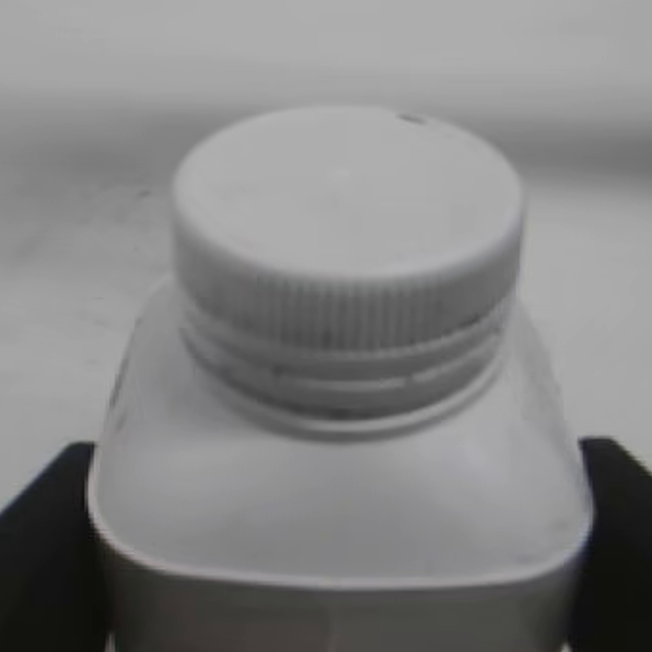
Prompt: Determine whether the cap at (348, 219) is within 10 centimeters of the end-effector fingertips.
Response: Yes.

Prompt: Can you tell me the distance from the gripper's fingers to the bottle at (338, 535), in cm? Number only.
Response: 2.7

